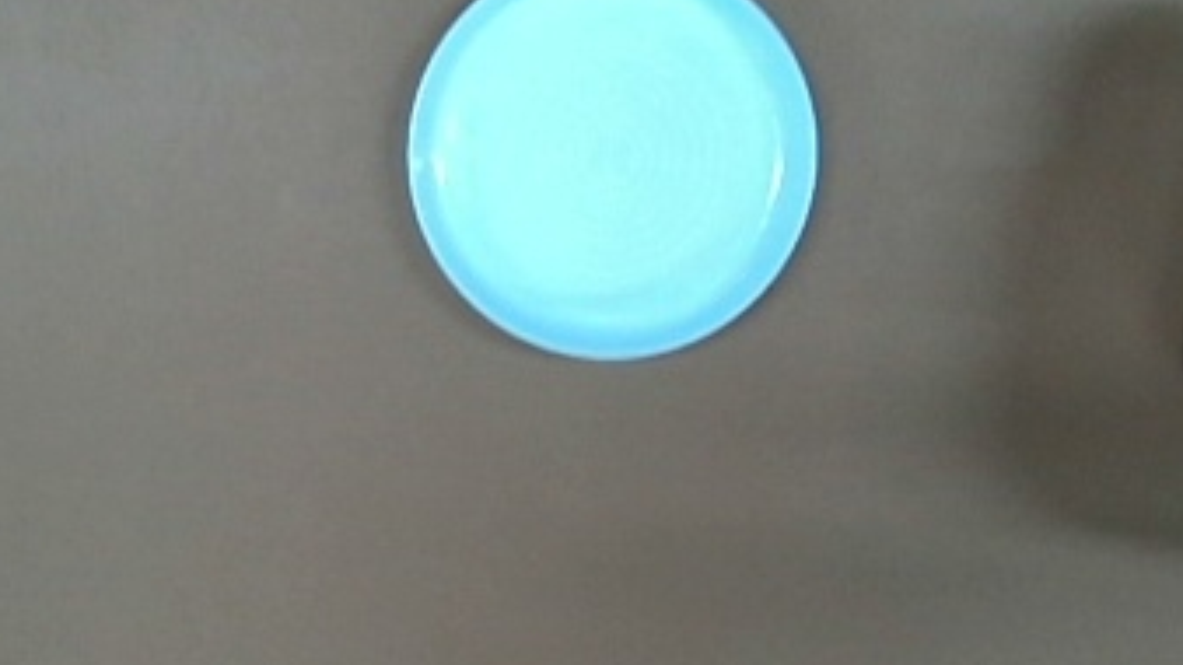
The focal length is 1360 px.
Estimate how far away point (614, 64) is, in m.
0.626
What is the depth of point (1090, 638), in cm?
65.5
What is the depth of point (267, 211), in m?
0.637
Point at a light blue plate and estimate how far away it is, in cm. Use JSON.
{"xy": [614, 141], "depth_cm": 62.9}
